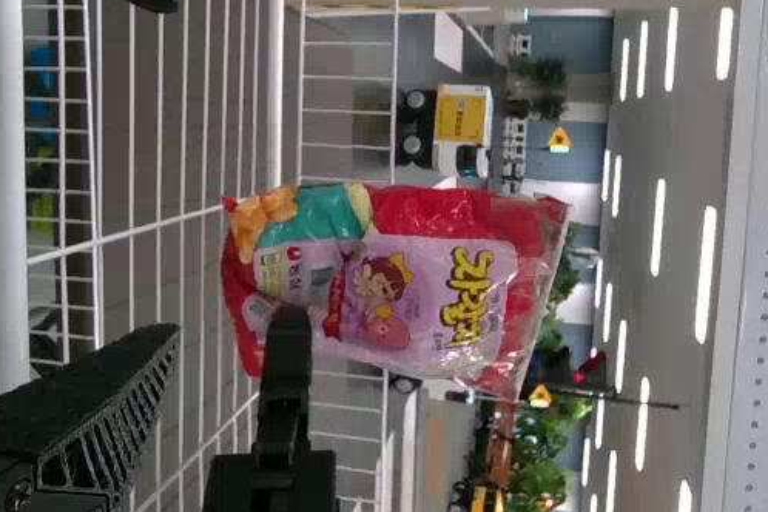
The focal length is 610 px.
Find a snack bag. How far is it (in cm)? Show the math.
Position in the image: (412, 282)
Edges: (223, 270), (547, 299)
Apparent span = √((547 − 223)² + (299 − 270)²) = 325 px
Physical span ≈ 20.5 cm
Depth = focal length × physical span / apparent span = 610 × 20.5 / 325 = 38.5 cm
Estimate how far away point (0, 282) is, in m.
0.241
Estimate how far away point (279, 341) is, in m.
0.341
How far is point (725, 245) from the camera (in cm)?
42.8
